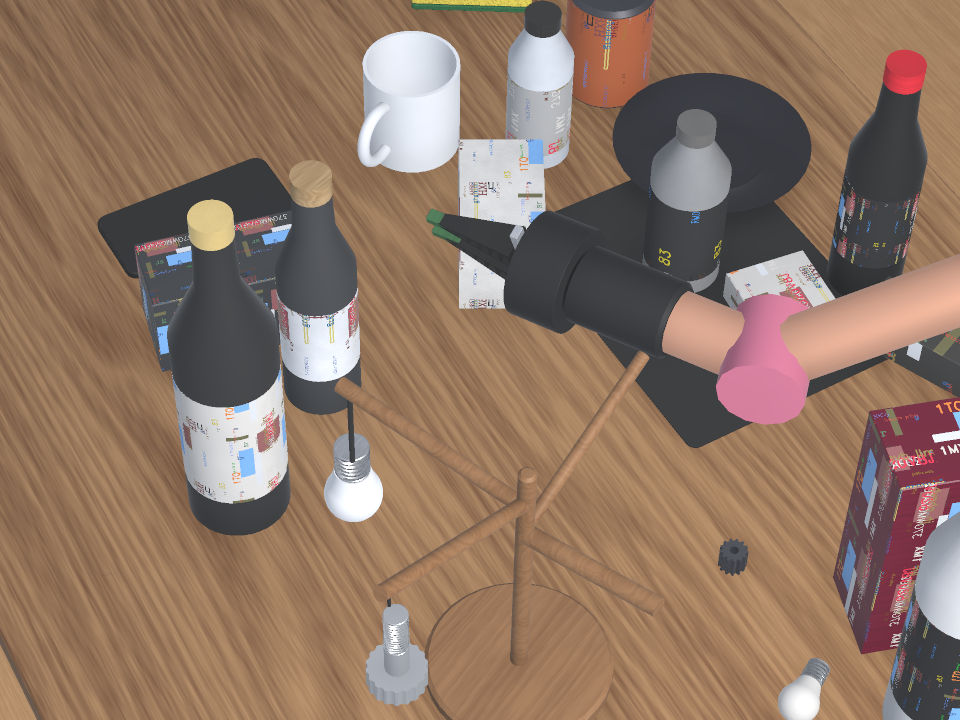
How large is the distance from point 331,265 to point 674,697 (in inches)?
15.46

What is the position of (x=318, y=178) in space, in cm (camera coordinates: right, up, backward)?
(-11.3, 12.7, -167.2)

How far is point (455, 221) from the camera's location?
1.710m

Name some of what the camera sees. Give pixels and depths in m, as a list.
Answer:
- bulb (804, 692): 1.643 m
- plate (743, 133): 2.029 m

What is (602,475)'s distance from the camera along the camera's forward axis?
1797 millimetres

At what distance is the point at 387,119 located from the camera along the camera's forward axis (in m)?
1.960

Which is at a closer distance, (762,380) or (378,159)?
(762,380)

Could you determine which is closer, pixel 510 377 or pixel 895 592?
pixel 895 592

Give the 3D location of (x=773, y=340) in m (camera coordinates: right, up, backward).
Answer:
(0.198, 0.013, -1.609)

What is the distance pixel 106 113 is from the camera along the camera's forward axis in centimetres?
204.2

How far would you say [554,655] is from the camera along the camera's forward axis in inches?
66.01

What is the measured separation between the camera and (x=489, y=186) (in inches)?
74.48

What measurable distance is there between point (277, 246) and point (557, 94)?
0.904 ft

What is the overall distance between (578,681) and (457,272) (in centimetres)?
40.6

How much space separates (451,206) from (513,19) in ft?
0.778

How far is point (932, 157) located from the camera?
3.176 metres

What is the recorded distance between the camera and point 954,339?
6.038 ft

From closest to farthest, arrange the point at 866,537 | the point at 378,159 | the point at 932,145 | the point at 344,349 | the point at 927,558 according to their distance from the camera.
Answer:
the point at 927,558
the point at 866,537
the point at 344,349
the point at 378,159
the point at 932,145
